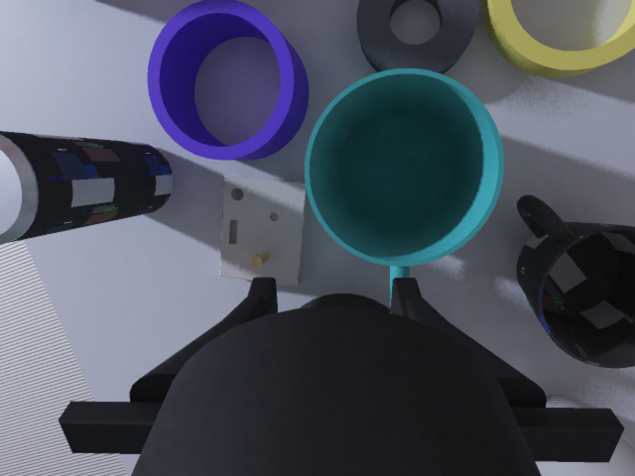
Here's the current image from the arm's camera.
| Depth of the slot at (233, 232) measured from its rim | 0.6 cm |
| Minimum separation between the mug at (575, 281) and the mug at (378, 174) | 3.0 cm |
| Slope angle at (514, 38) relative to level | 1 degree |
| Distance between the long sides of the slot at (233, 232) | 0.6 cm |
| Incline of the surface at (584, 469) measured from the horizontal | 86 degrees |
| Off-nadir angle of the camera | 14 degrees |
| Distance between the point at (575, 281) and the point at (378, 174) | 14.8 cm |
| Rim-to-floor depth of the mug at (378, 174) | 9.8 cm |
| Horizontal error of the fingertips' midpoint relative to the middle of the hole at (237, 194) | 9.0 cm |
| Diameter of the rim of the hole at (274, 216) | 0.6 cm |
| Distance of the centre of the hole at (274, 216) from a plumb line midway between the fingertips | 6.2 cm |
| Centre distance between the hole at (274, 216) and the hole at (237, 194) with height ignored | 3.0 cm |
